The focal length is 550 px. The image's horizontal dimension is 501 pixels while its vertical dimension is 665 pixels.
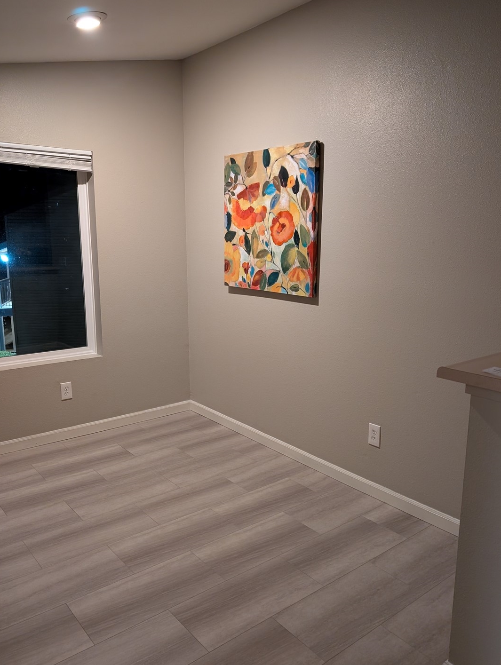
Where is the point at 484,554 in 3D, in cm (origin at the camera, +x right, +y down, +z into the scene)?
(69, 65, 160)

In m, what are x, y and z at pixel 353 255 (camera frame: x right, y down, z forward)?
(0.55, -0.41, 2.93)

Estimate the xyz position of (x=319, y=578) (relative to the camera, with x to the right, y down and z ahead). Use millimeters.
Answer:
(288, 1027, 2277)

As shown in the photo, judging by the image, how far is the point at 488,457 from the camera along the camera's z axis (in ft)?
5.16

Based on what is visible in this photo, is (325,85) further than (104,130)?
No

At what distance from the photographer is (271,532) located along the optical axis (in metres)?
2.63

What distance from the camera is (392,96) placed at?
2.65 meters

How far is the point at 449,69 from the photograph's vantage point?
2.39 m

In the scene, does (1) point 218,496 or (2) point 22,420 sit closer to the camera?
(1) point 218,496

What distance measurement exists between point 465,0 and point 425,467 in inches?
82.5

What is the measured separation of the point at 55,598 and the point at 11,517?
29.8 inches

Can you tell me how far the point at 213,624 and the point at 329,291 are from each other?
5.87 ft

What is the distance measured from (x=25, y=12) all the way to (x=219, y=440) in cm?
266

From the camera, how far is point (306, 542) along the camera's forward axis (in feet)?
8.32

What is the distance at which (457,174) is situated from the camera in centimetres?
242

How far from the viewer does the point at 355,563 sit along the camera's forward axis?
2.38 meters

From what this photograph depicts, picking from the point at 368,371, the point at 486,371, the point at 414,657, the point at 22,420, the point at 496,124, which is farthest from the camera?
the point at 22,420

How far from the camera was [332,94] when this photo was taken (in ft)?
9.62

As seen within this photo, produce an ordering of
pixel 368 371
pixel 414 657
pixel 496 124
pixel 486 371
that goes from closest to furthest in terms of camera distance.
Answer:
pixel 486 371
pixel 414 657
pixel 496 124
pixel 368 371

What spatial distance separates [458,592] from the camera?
1669 mm

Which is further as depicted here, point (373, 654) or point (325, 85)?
point (325, 85)

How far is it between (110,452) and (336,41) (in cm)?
278

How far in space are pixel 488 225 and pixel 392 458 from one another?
1268 mm
